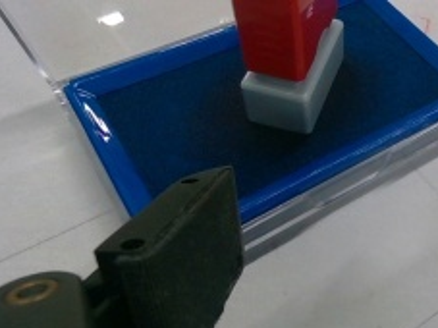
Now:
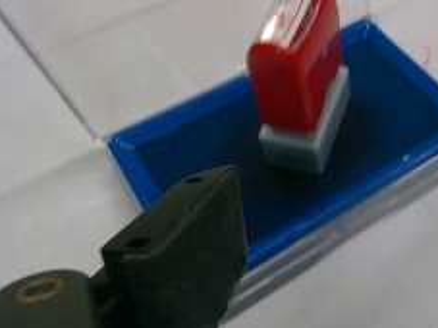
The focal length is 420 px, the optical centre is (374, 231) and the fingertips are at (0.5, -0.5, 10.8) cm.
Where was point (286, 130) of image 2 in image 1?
[273, 79]
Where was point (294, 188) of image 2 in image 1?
[278, 146]
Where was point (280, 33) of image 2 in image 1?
out of view
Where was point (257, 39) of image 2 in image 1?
out of view
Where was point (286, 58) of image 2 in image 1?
out of view
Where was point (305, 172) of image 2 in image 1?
[292, 130]
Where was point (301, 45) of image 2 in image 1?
out of view
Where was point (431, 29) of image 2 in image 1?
[430, 2]
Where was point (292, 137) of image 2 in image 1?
[279, 89]
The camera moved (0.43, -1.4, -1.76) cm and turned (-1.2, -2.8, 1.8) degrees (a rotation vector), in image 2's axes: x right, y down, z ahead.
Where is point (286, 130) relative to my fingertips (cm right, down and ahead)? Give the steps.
Match in image 1: (273, 79)
Lens distortion: small
Corrected for the turn = (273, 79) rotated by (1.2, 2.8, -1.8) degrees = (289, 74)
Shift in y = 74 - 130 = -56 px
Pixels from centre = 74 - 231 = -157 px
Depth = (focal length * move down - pixels from centre * move ahead) / shift = (420 * (-1.4) - (-157) * (-1.76)) / (-56) = (-588 - 276.32) / (-56) = -864.32 / (-56) = 15.4 cm
Right of the camera = (x - centre x) * depth / focal length = (286 - 374) * 15.4 / 420 = -3.2 cm
Down from the camera = (y - centre y) * depth / focal length = (130 - 231) * 15.4 / 420 = -3.7 cm
From the fingertips = (right, down, depth) - fingertips = (-3.2, -3.7, 15.4) - (0.5, -0.5, 10.8) = (-3.7, -3.2, 4.6) cm
Between the fingers? no
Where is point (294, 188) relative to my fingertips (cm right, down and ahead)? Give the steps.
Match in image 1: (278, 146)
Lens distortion: small
Corrected for the turn = (278, 146) rotated by (1.2, 2.8, -1.8) degrees = (296, 140)
Shift in y = 140 - 188 = -48 px
Pixels from centre = 140 - 231 = -91 px
Depth = (focal length * move down - pixels from centre * move ahead) / shift = (420 * (-1.4) - (-91) * (-1.76)) / (-48) = (-588 - 160.16) / (-48) = -748.16 / (-48) = 15.6 cm
Right of the camera = (x - centre x) * depth / focal length = (294 - 374) * 15.6 / 420 = -3.0 cm
Down from the camera = (y - centre y) * depth / focal length = (188 - 231) * 15.6 / 420 = -1.6 cm
From the fingertips = (right, down, depth) - fingertips = (-3.0, -1.6, 15.6) - (0.5, -0.5, 10.8) = (-3.5, -1.1, 4.8) cm
Between the fingers? no
